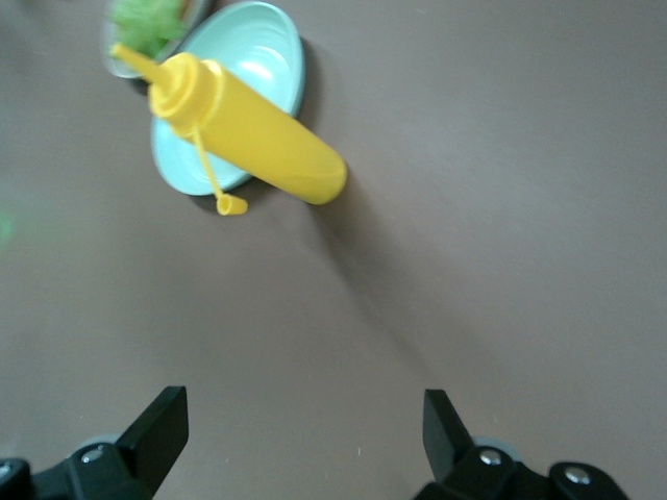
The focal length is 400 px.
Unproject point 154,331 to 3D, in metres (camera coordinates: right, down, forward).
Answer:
(-0.188, 0.083, 0.416)

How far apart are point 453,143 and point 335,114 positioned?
0.11 metres

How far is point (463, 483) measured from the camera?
0.303ft

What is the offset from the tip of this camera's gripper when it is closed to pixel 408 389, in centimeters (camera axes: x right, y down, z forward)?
(5.8, 3.1, 10.3)

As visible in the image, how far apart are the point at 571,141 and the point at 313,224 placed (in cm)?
19.1

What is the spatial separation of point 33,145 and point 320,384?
678mm

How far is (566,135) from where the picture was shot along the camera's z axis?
246 mm

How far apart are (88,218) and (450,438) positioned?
56.1 centimetres

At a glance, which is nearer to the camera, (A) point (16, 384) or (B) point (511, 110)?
(B) point (511, 110)

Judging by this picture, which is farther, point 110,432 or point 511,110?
point 110,432

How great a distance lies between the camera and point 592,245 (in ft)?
0.75

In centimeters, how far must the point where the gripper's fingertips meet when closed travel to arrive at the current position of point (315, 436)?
15.3

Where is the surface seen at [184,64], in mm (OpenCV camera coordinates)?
(-76, -94, 201)

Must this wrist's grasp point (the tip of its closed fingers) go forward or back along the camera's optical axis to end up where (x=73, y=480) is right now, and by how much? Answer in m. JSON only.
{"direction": "back", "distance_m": 0.068}

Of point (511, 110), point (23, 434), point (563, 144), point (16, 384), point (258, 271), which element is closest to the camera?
point (563, 144)

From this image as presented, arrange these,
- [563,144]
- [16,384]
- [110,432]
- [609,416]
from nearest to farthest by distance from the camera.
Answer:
1. [609,416]
2. [563,144]
3. [110,432]
4. [16,384]

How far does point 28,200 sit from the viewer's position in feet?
2.10

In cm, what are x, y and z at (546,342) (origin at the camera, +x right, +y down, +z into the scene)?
(12.1, 5.2, 23.0)

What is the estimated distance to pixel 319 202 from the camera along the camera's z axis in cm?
32.8

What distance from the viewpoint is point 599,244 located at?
0.23 metres

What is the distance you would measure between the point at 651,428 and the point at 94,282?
546mm

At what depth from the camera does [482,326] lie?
0.25 meters

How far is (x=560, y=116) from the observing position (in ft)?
0.82

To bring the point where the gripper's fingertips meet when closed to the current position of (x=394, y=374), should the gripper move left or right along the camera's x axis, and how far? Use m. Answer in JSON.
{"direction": "right", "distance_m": 0.050}

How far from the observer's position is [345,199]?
32.2 cm

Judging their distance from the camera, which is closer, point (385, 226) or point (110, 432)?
point (385, 226)

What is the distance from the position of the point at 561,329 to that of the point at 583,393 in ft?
0.11
